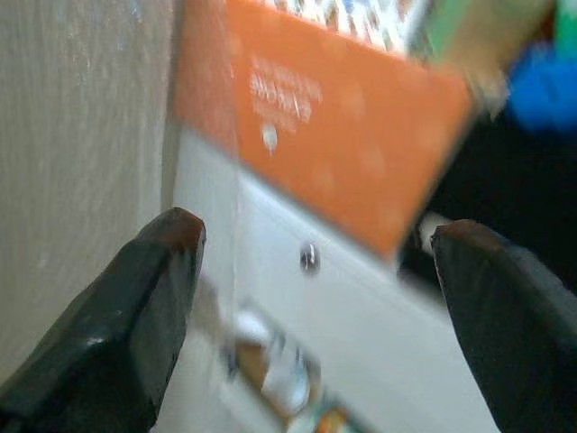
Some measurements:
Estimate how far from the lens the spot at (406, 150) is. Around 23.6 centimetres.
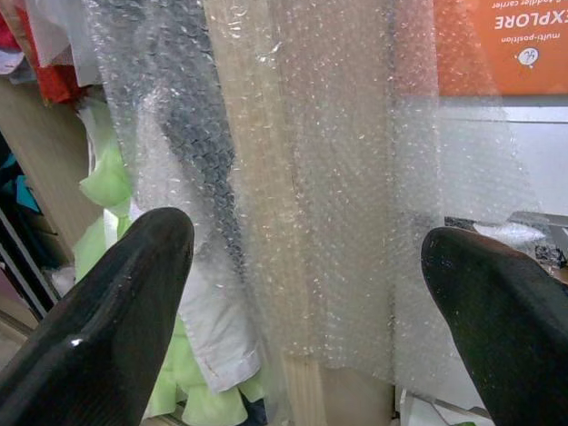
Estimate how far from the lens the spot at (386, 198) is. Around 39.1 centimetres.
